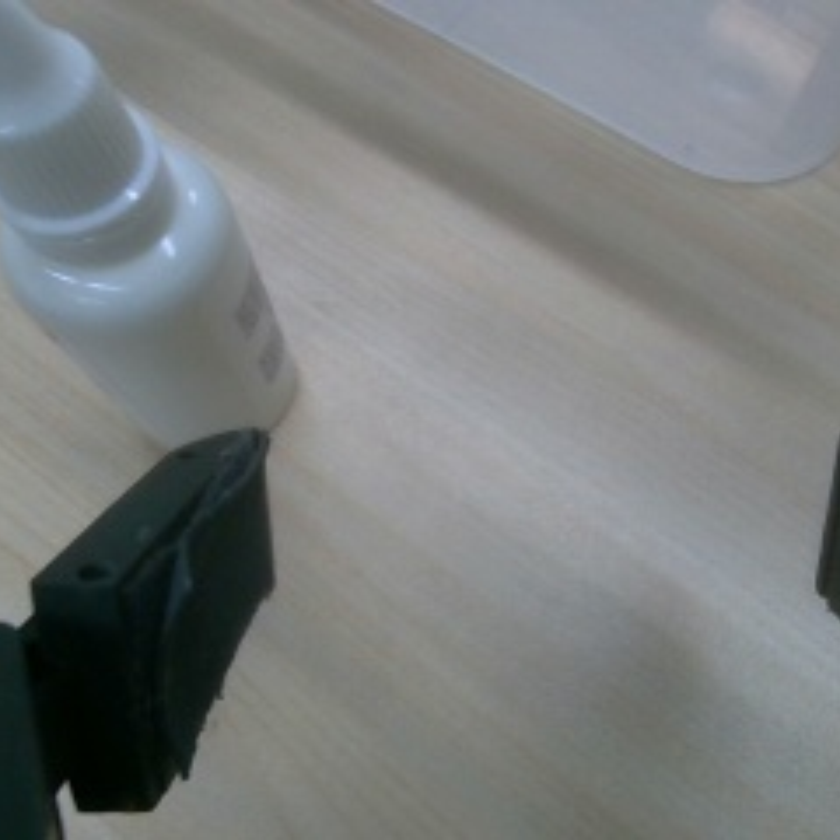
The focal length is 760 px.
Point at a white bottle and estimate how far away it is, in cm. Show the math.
Position in the image: (127, 264)
Endpoints: (17, 295), (165, 147)
Size in the image = √((165 − 17)² + (295 − 147)²) = 209 px
Actual size ≈ 2.7 cm
Distance from the camera = focal length × actual size / size in the image = 760 × 2.7 / 209 = 9.8 cm
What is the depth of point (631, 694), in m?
0.126
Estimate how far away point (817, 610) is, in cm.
13.2
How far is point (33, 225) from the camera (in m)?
0.085
